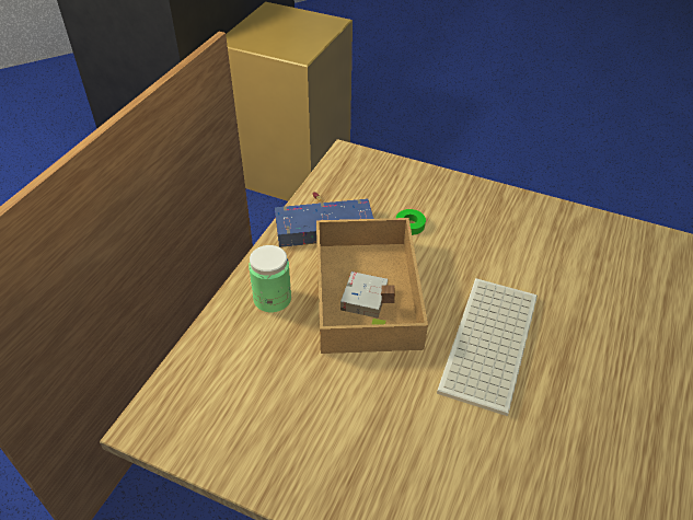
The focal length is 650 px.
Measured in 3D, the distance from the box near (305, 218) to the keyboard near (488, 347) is 0.50 m.
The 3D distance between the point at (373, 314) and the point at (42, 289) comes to 0.68 m.
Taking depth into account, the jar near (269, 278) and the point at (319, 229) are 0.20 m apart.
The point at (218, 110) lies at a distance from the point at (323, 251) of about 0.58 m.
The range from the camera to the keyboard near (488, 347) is 1.25 m.
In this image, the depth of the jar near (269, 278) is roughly 1.24 m.
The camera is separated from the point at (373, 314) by 1.30 m.
